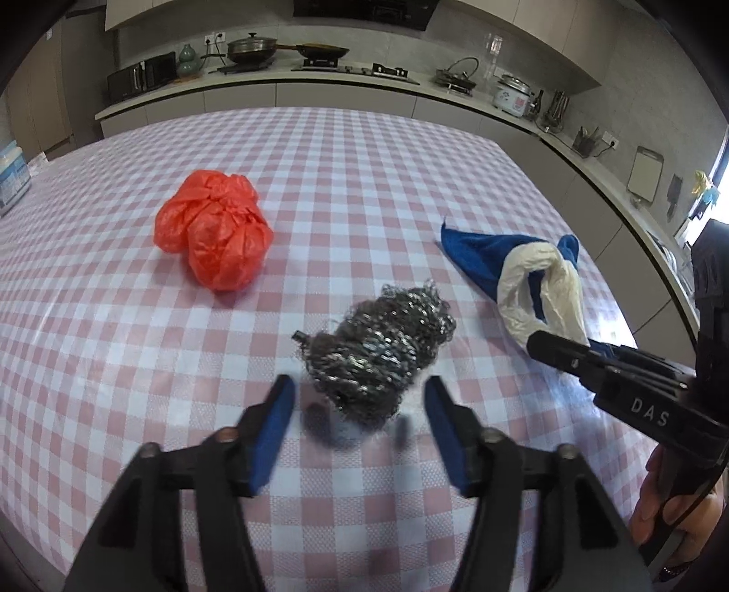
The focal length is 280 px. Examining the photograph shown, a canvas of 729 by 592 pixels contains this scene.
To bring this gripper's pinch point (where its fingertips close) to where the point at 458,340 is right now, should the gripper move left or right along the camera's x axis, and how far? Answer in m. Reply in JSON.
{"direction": "right", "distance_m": 0.064}

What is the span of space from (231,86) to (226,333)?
166.1cm

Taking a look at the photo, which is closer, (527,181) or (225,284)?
(225,284)

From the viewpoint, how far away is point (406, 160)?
31.1cm

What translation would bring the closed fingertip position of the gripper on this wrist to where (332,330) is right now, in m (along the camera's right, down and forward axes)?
(-0.013, -0.023, 0.028)

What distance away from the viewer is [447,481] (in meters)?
0.116

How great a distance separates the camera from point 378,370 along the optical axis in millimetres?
106

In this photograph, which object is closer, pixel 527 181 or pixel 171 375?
pixel 171 375

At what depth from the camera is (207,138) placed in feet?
1.006

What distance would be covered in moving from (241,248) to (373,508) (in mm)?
149

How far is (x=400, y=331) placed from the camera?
0.376 feet

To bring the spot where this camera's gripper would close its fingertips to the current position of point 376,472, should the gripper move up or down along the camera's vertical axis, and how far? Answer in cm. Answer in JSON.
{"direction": "down", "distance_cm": 4.3}

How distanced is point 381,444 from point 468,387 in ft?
0.200

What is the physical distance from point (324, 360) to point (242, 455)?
0.050 metres

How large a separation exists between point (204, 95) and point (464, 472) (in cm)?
184.0

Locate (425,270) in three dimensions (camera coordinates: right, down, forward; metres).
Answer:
(0.051, -0.029, 0.197)

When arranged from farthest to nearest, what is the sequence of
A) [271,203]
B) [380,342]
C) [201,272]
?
[271,203] → [201,272] → [380,342]

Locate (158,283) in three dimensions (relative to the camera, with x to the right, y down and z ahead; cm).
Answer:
(-13.9, -1.9, 15.9)

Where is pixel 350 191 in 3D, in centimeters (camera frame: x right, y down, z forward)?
(-0.5, -11.2, 24.6)

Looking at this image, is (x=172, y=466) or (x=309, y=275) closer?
(x=172, y=466)

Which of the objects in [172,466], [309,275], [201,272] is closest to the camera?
[172,466]

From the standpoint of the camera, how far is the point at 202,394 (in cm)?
12.5

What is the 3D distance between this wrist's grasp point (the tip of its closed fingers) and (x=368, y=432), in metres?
0.027

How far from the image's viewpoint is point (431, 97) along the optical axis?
1210mm

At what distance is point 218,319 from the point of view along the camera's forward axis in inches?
5.97

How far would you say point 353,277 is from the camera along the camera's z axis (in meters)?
0.184

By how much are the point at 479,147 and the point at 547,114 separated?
2.158m
